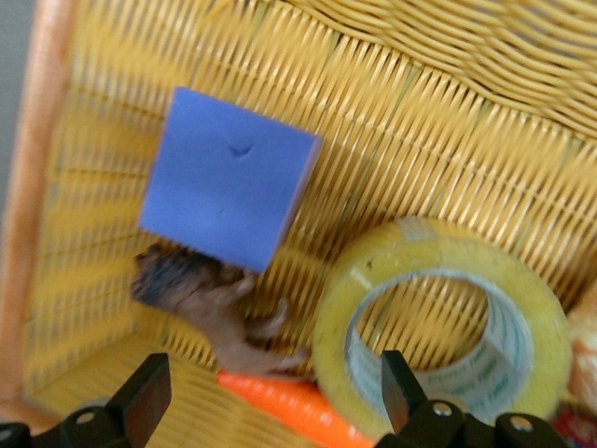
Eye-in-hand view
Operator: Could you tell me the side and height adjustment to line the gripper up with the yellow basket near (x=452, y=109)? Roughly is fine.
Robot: 9 cm right; 12 cm up
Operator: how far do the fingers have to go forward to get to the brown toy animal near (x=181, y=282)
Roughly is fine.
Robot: 3 cm
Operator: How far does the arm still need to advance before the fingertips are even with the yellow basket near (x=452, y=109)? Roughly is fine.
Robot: 3 cm
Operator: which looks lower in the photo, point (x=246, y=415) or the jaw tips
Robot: point (x=246, y=415)
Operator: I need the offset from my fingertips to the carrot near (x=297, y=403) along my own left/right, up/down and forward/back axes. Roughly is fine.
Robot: 1 cm right; 5 cm down; 4 cm forward
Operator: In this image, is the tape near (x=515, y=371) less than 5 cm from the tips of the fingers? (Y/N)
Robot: N
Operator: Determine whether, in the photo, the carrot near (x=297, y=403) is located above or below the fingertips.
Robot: below
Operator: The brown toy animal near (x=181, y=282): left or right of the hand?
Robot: left
